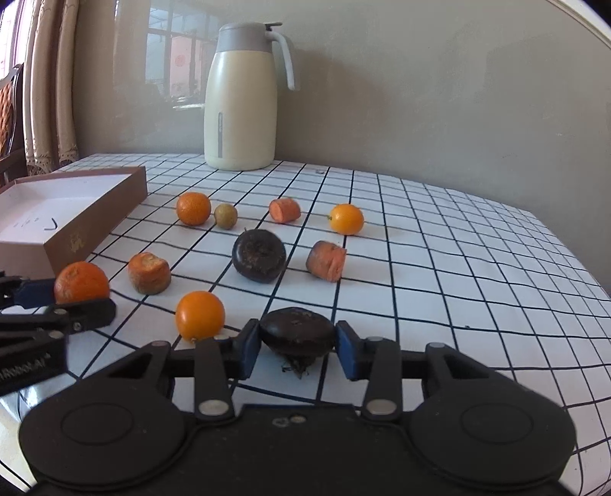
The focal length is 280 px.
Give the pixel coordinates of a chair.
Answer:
(10, 115)

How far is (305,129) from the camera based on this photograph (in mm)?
528

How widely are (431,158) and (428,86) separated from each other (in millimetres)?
148

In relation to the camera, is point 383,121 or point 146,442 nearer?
point 146,442

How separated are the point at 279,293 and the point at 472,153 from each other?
510 millimetres

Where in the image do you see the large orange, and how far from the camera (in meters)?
(82,281), 0.145 meters

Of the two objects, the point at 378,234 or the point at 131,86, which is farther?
the point at 131,86

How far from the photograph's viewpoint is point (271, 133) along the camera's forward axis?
0.465 meters

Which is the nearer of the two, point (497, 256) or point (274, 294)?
point (274, 294)

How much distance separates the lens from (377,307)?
0.686 feet

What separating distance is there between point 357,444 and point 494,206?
1.879 feet

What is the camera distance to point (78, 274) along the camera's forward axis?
0.144 meters

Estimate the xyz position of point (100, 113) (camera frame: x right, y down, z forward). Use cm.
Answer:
(-55.8, -41.2, 57.9)

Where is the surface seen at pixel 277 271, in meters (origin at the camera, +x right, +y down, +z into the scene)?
(-0.016, 0.010, 0.222)

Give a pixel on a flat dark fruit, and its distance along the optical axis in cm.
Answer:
(297, 334), 12.7 cm

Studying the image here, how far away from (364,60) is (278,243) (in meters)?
0.444

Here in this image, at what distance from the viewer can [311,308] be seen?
0.205m

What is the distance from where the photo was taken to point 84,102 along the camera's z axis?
0.565 m

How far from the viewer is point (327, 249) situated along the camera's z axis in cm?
22.3

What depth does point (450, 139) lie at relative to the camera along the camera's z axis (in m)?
0.472
